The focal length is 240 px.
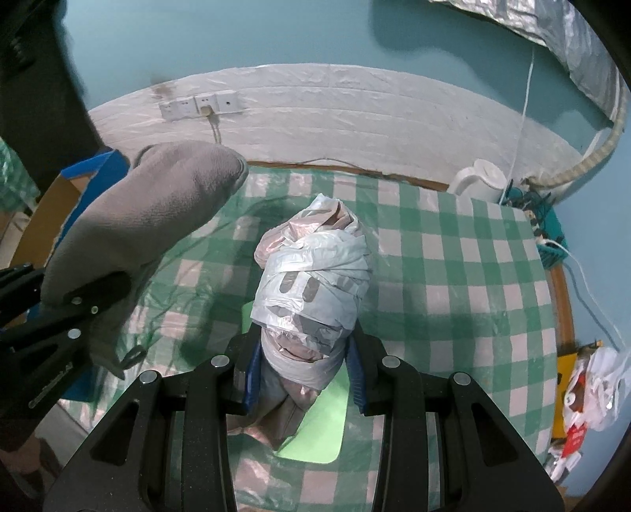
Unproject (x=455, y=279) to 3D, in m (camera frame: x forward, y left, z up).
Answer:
(0.261, -0.187, -0.029)

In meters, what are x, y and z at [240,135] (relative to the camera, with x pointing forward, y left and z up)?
(0.772, 0.230, 0.428)

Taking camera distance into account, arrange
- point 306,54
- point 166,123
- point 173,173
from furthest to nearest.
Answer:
1. point 166,123
2. point 306,54
3. point 173,173

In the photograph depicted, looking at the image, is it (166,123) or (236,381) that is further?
(166,123)

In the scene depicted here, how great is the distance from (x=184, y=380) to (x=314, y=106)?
2.480 feet

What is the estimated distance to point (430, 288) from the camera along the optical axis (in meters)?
0.260

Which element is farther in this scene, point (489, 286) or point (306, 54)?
point (306, 54)

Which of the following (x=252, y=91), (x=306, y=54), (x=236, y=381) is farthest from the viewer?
(x=252, y=91)

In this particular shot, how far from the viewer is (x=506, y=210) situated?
283mm

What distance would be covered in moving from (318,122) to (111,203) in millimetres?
714

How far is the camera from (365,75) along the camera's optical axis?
1.691ft

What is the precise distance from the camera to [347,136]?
28.06 inches

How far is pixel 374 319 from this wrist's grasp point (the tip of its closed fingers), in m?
0.143

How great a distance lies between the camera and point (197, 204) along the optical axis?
142 mm

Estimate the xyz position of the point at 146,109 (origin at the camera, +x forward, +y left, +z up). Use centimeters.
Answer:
(67.2, 61.7, 57.0)

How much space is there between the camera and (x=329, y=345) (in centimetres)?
8.5

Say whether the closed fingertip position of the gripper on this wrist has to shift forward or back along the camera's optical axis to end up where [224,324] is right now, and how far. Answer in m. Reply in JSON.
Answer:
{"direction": "forward", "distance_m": 0.114}

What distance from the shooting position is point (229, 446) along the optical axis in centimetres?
17.1

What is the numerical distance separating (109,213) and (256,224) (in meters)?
0.204

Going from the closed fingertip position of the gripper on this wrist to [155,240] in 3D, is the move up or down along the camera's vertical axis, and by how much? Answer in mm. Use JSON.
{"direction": "up", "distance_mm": 46}

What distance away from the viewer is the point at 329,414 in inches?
7.60

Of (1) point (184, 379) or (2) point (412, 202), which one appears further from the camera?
(2) point (412, 202)

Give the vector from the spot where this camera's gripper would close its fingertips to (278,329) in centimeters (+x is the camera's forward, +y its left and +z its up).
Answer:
(-4.4, 1.1, 1.0)

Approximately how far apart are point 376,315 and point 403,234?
0.363 feet

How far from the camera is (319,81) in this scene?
22.07 inches

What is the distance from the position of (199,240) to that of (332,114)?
0.590 m

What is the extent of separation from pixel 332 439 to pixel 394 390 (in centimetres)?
17.4
